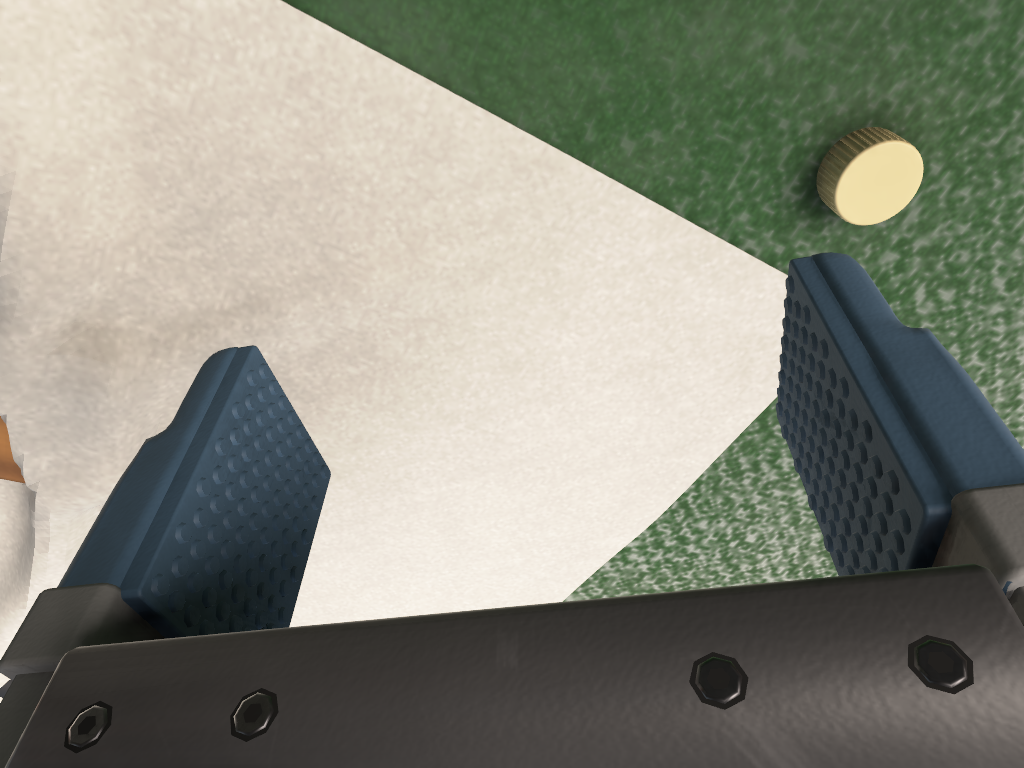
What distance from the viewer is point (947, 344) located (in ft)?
1.02

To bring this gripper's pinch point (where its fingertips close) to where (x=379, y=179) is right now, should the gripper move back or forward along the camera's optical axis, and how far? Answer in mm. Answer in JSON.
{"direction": "forward", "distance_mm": 114}

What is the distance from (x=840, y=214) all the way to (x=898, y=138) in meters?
0.03

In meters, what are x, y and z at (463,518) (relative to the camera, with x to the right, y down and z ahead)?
(-0.026, 0.072, 0.359)

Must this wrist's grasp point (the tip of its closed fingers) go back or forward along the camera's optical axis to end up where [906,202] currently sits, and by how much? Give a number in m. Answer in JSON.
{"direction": "forward", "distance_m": 0.117}

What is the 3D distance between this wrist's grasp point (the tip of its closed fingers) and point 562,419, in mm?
192

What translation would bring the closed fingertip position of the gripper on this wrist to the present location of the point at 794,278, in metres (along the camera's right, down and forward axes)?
(0.043, -0.017, -0.021)

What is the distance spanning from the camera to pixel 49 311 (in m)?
0.24

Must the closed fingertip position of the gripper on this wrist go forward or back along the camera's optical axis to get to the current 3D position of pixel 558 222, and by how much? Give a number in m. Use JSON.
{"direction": "forward", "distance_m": 0.129}

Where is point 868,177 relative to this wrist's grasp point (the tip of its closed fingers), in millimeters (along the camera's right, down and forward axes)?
(125, -73, 110)

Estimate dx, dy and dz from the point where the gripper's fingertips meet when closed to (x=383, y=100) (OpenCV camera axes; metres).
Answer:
(-0.046, -0.095, 0.097)

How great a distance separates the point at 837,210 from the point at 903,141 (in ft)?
0.10

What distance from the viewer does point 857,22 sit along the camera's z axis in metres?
0.23

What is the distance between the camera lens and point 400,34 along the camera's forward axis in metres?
0.22

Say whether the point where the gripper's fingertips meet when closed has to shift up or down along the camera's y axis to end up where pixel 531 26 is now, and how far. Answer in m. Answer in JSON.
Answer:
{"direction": "up", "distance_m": 0.115}

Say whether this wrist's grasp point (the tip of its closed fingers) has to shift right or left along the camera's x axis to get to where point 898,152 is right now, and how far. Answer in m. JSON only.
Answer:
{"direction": "right", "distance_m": 0.133}

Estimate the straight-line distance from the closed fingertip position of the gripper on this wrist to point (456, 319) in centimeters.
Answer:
15.7

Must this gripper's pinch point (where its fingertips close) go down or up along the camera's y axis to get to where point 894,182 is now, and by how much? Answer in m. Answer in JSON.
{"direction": "up", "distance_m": 0.072}

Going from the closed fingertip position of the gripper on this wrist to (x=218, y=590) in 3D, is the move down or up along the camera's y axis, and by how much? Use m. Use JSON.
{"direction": "down", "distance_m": 0.032}

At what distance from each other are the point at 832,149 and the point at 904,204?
0.109 ft
